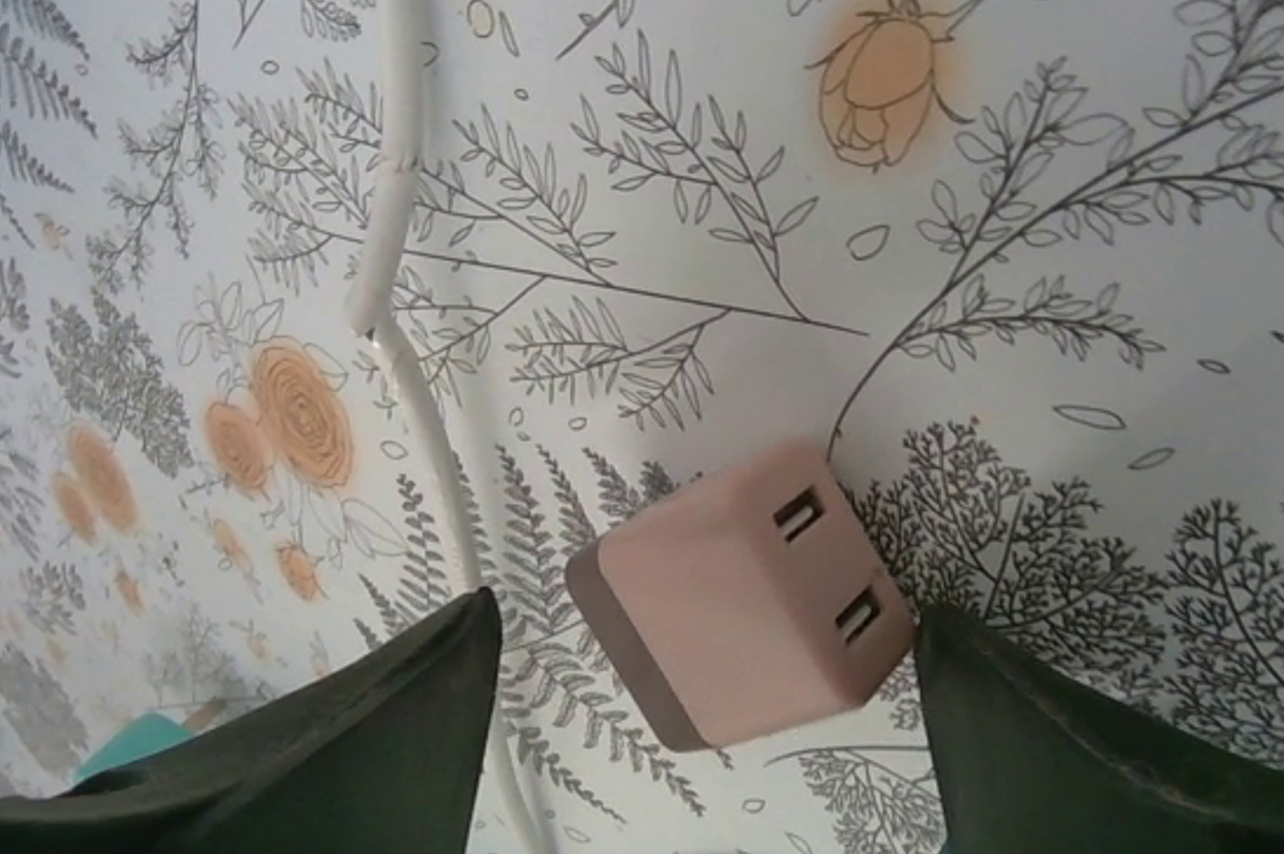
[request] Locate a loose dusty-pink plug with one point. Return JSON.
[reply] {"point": [738, 587]}
